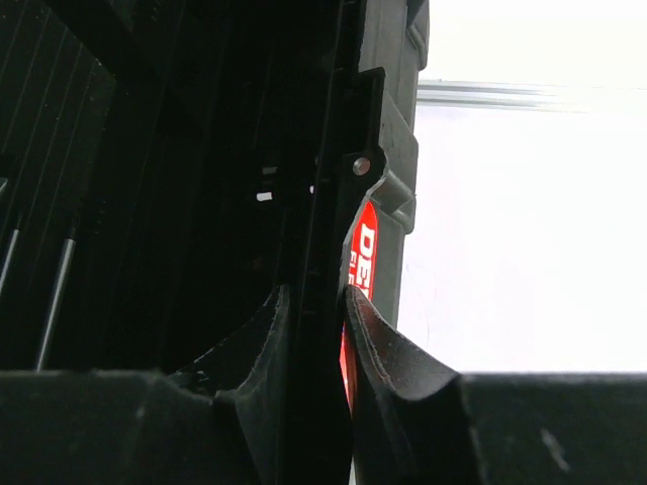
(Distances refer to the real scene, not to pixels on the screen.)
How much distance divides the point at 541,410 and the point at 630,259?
0.718 meters

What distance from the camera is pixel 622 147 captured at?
2.208ft

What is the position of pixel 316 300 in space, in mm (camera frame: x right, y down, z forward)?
(-2, 17, 130)

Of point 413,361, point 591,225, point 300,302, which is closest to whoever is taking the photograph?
point 413,361

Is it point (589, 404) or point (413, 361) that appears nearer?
point (589, 404)

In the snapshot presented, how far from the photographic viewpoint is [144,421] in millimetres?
34

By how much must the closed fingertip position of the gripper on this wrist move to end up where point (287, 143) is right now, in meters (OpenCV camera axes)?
(-0.013, -0.057, 0.026)

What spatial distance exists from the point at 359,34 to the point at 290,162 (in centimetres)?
5.3

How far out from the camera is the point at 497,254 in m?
0.626

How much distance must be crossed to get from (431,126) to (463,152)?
0.068m

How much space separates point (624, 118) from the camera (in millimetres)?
690

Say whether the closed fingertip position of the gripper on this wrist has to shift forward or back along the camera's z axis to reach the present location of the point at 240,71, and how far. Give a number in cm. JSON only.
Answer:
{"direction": "forward", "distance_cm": 4.6}

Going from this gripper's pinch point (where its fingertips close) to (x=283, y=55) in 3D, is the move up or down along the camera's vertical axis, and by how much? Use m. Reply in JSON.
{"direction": "up", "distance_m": 0.099}

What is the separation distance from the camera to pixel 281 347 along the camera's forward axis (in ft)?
0.334

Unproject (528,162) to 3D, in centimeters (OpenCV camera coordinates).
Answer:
(31.7, -12.4, 67.4)

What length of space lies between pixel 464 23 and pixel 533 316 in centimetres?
47.4

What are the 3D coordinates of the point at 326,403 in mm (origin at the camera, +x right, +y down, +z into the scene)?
(1, 45, 122)

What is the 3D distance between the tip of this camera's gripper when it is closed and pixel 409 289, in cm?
48.8

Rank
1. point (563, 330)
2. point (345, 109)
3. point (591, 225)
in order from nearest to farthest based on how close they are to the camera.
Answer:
point (345, 109) → point (563, 330) → point (591, 225)

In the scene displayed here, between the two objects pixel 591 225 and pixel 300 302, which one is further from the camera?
pixel 591 225

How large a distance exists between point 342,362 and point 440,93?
26.56 inches

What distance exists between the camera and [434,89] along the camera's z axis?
0.714 meters

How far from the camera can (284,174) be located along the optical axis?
0.173 metres

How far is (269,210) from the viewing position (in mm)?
171

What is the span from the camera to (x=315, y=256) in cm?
13.5

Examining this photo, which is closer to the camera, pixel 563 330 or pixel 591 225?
pixel 563 330

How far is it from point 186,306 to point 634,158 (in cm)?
74.0
